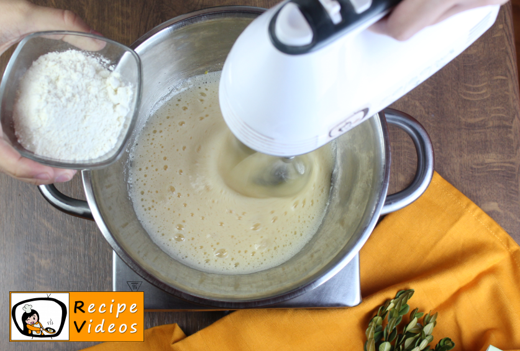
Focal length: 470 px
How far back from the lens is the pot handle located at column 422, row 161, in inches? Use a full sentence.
The pot handle located at column 422, row 161 appears at a camera distance of 15.6 in.
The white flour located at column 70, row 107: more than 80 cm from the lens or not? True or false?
False.
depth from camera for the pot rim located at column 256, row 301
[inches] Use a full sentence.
Seen from the camera, the pot rim located at column 256, row 301 lies at a depth of 13.9 in.
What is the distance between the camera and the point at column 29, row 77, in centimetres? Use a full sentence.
The distance between the lens and the point at column 29, row 77 is 34.1 cm.
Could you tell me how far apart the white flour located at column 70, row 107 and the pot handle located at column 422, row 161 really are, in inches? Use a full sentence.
The 3D distance between the white flour located at column 70, row 107 and the pot handle located at column 422, row 161 comes to 11.0 in.
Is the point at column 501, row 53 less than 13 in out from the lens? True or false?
False.
